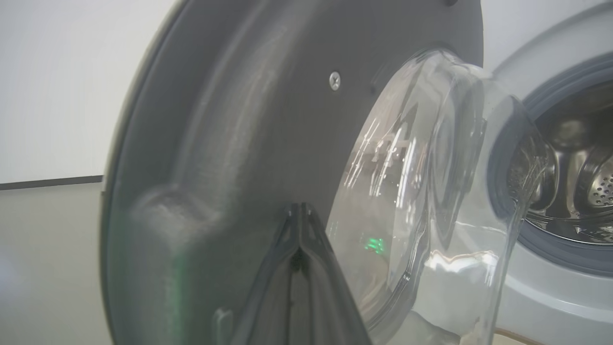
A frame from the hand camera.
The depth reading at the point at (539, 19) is 303 millimeters.
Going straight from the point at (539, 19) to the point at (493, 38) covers 56 millimeters.
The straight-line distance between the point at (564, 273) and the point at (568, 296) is 44 millimeters.
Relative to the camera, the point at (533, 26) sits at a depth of 310 millimeters.
